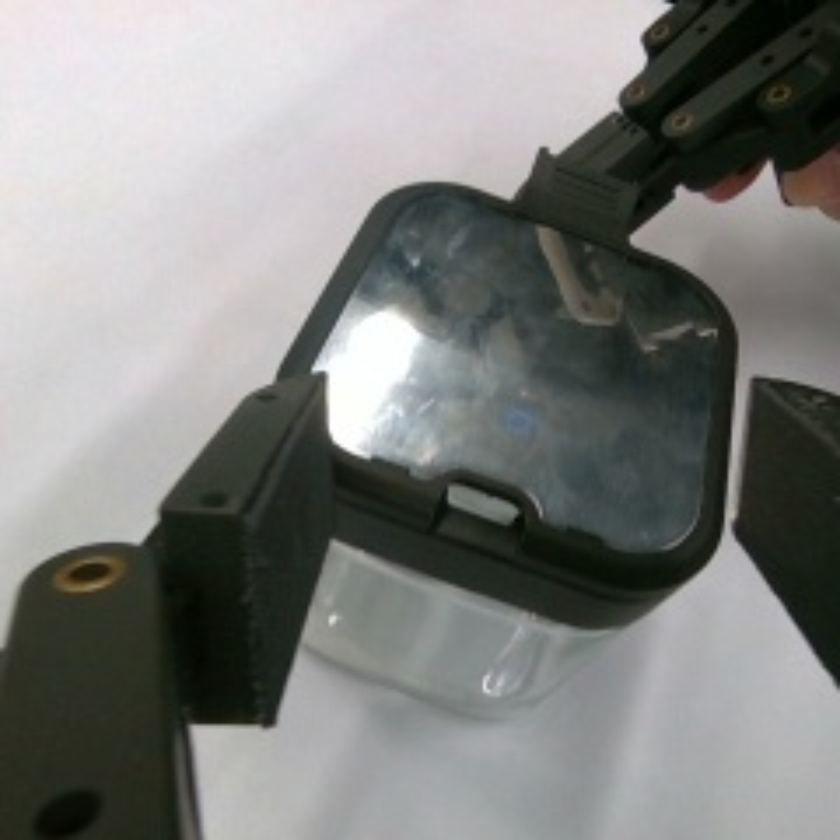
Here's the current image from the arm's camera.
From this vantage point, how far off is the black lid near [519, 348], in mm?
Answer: The z-distance from the camera to the black lid near [519, 348] is 129 millimeters.
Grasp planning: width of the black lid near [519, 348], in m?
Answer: From the image, the width of the black lid near [519, 348] is estimated at 0.070 meters.
